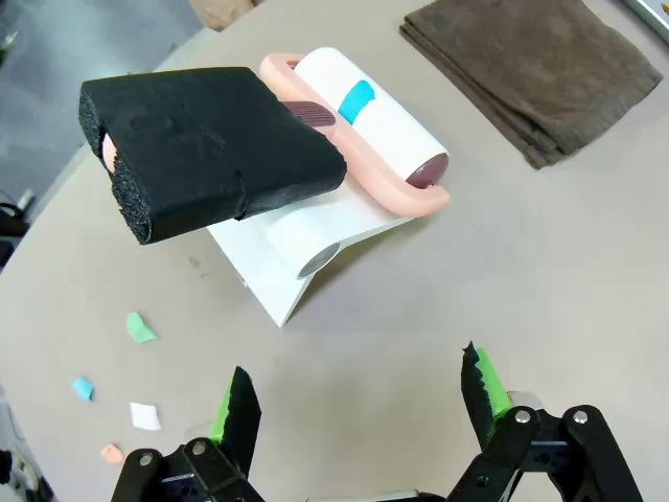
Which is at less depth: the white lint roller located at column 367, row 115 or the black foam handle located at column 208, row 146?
It looks like the black foam handle is nearer.
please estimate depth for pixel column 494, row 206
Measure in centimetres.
Estimated at 23.1 centimeters.
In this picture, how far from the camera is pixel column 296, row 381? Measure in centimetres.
23.8 centimeters, roughly.
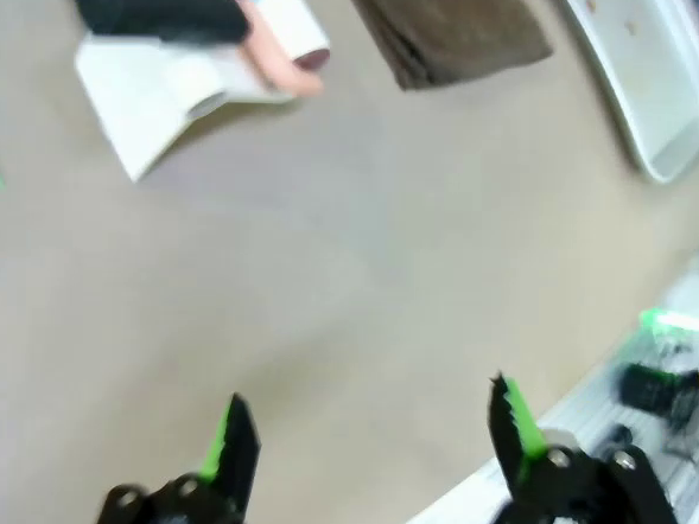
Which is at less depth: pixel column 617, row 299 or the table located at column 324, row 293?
It looks like the table located at column 324, row 293 is nearer.
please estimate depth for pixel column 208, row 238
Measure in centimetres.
Estimated at 27.1 centimeters.
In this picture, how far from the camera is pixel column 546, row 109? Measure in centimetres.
35.6 centimeters, roughly.
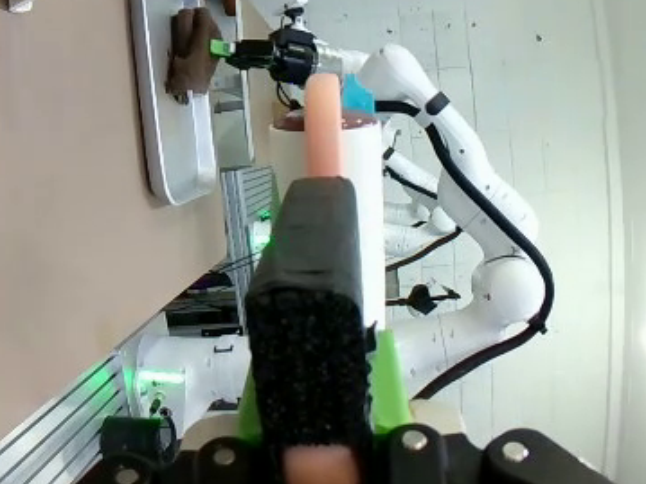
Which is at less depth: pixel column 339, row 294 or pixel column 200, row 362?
It looks like pixel column 339, row 294 is nearer.
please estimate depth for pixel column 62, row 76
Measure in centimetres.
Estimated at 61.3 centimeters.
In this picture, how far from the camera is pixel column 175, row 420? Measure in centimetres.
109.8 centimeters, roughly.
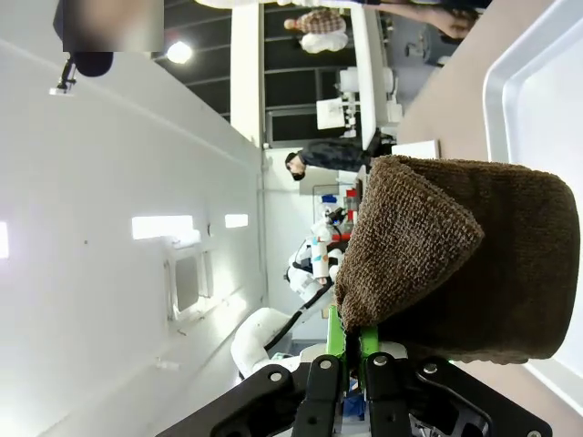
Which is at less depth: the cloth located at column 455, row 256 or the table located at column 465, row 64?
It looks like the cloth is nearer.
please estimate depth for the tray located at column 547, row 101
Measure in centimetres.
Estimated at 25.4 centimeters.
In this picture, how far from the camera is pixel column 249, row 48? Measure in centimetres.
553.4 centimeters, roughly.
